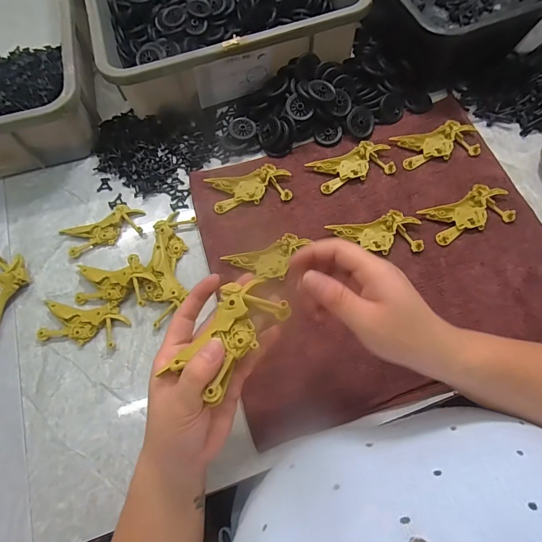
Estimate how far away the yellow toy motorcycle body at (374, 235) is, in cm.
43.0
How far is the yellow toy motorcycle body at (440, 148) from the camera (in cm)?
47.4
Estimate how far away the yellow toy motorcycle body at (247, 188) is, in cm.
46.7
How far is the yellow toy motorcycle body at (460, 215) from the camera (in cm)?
43.4
